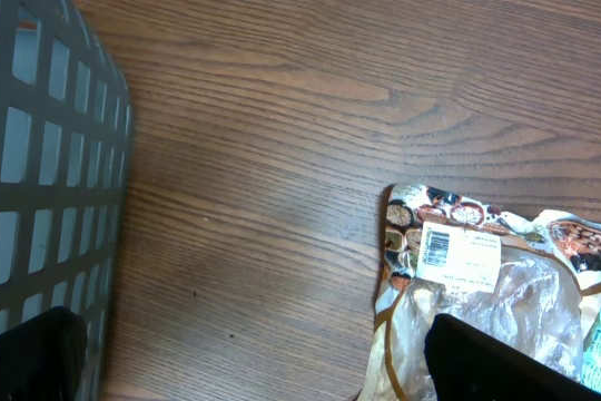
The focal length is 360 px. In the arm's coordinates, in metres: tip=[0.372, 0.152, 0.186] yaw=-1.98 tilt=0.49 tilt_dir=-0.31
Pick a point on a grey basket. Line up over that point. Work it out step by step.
Grey basket: pixel (13, 110)
Where the gripper would land: (263, 251)
Gap right in the picture ≈ -0.089 m
Gap up in the picture ≈ 0.068 m
Picture right, in the arm's axes = (cos(yaw), sin(yaw)) = (cos(-1.98), sin(-1.98)) = (-0.398, -0.917)
Picture up, in the arm's axes = (-sin(yaw), cos(yaw)) = (0.917, -0.398)
Move = gap right × picture right + gap up × picture up = -0.089 × (-0.398, -0.917) + 0.068 × (0.917, -0.398) = (0.098, 0.055) m
Target = tip + move = (0.372, 0.152) + (0.098, 0.055) = (0.470, 0.207) m
Distance to move = √(0.098² + 0.055²) = 0.112 m
Lined up before moving (within 0.02 m)? 0.112 ≥ 0.02, so no
